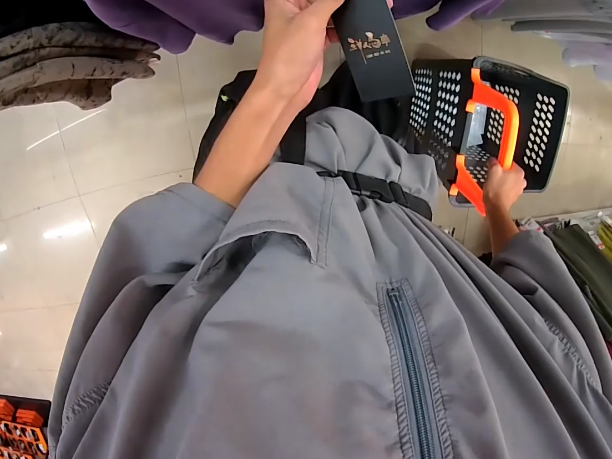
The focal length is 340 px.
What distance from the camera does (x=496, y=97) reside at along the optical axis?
0.537 m

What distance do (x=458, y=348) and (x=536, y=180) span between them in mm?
1100

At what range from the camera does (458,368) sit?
171 millimetres

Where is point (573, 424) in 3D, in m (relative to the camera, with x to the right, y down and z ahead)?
(0.188, 0.135, 0.156)

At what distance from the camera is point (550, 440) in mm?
142

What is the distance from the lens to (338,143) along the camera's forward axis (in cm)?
32.4

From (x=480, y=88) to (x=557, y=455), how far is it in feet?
2.267

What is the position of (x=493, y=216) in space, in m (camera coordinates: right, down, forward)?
(0.290, -0.025, 0.474)

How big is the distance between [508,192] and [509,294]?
323 millimetres

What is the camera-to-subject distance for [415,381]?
0.176 meters

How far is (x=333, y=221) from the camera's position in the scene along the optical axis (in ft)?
0.847

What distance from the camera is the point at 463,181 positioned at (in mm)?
728

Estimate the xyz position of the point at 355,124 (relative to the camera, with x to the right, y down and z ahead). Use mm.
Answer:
(49, -109, 338)

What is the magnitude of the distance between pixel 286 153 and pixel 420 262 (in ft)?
0.534

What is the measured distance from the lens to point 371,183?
0.337 m

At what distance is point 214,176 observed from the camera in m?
0.277
